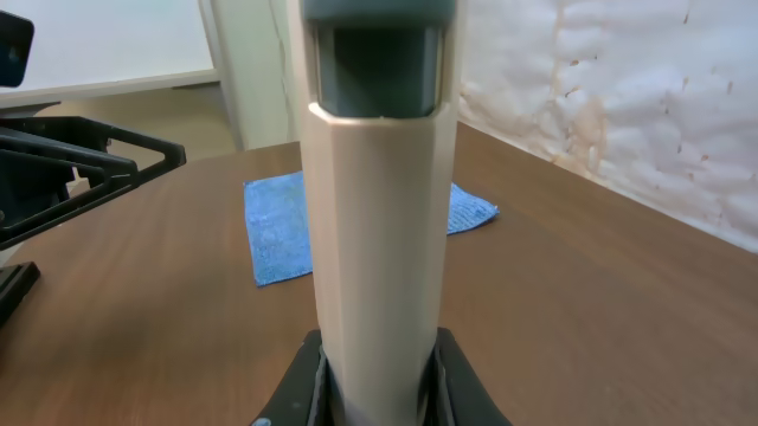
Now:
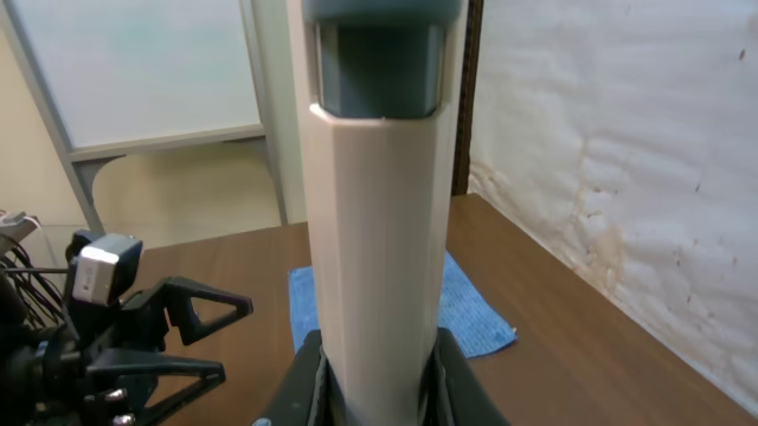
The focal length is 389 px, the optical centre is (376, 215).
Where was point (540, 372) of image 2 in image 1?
[526, 240]
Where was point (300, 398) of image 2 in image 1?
on the gripper
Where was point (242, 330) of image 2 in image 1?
[189, 234]
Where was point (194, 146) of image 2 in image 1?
[141, 95]
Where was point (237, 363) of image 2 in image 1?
[182, 261]
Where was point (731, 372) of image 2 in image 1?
[726, 214]
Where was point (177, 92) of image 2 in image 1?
[116, 31]
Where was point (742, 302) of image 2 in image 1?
[738, 130]
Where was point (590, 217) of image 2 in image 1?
[568, 95]
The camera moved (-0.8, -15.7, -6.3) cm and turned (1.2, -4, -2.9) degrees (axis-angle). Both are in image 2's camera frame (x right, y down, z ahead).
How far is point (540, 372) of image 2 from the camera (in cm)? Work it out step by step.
Match in image 1: (526, 240)
Lens distortion: small
Without the rotation = (526, 240) rotated by (-1.2, 4, 2.9) degrees = (557, 258)
Parallax in y = 258 - 372 = -114 px
Pixels from centre = 258 - 215 = 43 px
Depth = (focal length * move down - pixels from centre * move ahead) / parallax = (389 * (-15.7) - 43 * (-6.3)) / (-114) = (-6107.3 - (-270.9)) / (-114) = -5836.4 / (-114) = 51.2 cm
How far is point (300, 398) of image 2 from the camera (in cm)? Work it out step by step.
Match in image 1: it moves with the camera, so can't triangulate
Depth by eye ~ 6.5 cm
